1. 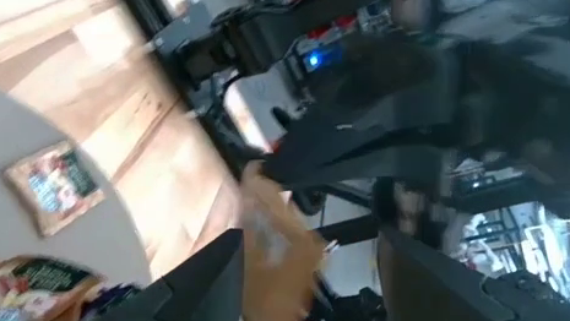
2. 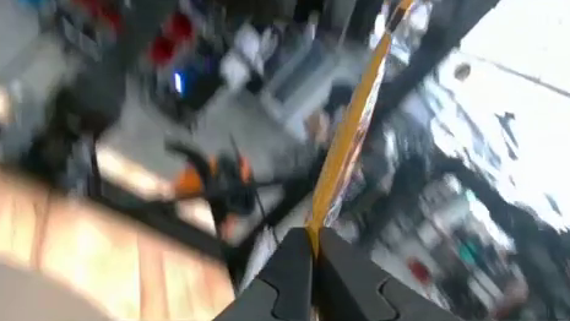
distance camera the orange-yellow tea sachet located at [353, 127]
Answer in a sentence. The z-distance from the camera to the orange-yellow tea sachet located at [353, 127] is 112 mm.
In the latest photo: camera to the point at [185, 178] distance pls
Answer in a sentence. Along the camera's viewing axis, the point at [185, 178] is 2267 mm out.
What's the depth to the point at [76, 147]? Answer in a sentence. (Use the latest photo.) The camera sees the point at [76, 147] at a depth of 544 mm.
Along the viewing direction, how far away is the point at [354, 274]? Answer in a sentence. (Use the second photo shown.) The point at [354, 274] appears at a camera distance of 76 mm.
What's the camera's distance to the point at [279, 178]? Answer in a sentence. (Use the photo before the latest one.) The z-distance from the camera to the point at [279, 178] is 159 mm.
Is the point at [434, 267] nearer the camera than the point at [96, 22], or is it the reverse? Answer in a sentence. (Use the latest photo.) Between the point at [434, 267] and the point at [96, 22], the lens is nearest to the point at [96, 22].
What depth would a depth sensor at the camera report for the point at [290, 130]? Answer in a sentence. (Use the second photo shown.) The camera is separated from the point at [290, 130] by 5333 mm.
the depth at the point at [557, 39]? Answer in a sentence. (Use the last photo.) The estimated depth of the point at [557, 39] from the camera is 3534 mm.
